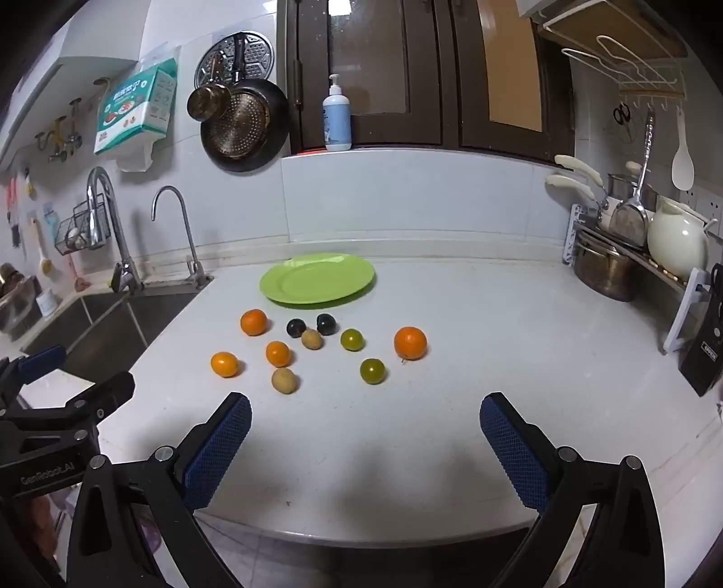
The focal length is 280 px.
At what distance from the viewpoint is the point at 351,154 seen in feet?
1.713

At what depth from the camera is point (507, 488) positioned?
7.04 inches

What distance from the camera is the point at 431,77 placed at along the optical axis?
18.25 inches

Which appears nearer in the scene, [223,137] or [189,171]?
[223,137]

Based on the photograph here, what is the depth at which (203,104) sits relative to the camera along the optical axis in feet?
1.210

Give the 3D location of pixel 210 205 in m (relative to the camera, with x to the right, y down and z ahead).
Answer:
(-0.383, -0.263, 0.579)

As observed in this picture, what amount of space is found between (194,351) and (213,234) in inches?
15.50

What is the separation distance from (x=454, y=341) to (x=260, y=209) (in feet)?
1.682

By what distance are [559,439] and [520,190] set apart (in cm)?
55.2

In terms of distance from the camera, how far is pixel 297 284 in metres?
0.513

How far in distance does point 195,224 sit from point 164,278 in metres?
0.190

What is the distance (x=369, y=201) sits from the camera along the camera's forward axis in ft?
1.895

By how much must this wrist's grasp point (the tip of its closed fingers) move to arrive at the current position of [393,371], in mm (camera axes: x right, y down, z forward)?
(32, 33, 189)

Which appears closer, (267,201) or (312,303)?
(312,303)

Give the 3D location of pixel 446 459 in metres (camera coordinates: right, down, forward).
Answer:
(0.072, 0.131, 0.215)

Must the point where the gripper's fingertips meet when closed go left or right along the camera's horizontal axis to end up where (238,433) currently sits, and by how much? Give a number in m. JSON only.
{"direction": "left", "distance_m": 0.050}

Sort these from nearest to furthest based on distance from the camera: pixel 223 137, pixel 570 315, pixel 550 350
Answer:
pixel 550 350
pixel 570 315
pixel 223 137

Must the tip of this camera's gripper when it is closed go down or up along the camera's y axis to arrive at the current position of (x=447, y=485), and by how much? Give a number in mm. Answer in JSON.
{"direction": "down", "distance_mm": 108}

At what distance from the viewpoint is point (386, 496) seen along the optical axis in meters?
0.189

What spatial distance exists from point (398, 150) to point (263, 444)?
0.570 meters

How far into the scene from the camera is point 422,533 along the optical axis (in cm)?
15.8

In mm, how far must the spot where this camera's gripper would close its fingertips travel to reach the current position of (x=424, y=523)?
139

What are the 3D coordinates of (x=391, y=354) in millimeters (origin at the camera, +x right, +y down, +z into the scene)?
(32, 54, 345)

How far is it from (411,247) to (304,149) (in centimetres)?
34.8

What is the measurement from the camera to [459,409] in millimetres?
264

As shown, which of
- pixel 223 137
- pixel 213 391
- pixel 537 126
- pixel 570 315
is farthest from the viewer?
pixel 537 126

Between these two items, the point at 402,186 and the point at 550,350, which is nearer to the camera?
the point at 550,350
